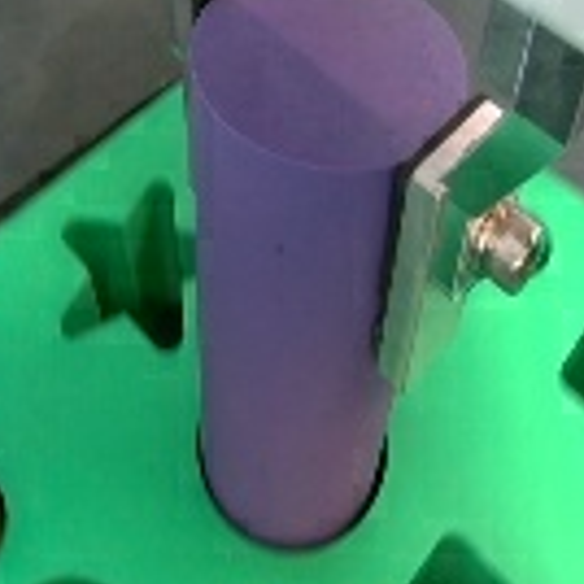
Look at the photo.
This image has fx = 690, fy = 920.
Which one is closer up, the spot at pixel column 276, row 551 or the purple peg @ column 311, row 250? the purple peg @ column 311, row 250
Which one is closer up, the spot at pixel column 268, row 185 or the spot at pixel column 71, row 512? the spot at pixel column 268, row 185
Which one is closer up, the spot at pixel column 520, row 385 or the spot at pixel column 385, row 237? the spot at pixel column 385, row 237
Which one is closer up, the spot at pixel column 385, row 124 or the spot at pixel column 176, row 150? the spot at pixel column 385, row 124
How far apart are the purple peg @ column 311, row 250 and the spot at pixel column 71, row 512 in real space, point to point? roughly 97 mm
